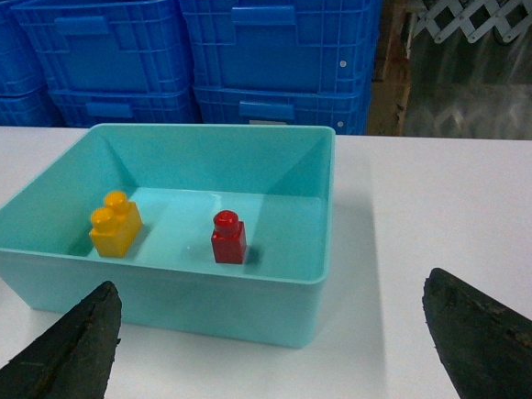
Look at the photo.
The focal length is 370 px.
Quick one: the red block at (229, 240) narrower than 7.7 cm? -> yes
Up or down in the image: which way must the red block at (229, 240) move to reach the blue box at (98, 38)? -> up
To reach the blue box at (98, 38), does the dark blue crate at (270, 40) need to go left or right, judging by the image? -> left
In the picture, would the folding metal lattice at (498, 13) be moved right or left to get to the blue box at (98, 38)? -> left
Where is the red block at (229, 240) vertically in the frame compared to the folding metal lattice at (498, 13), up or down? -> down
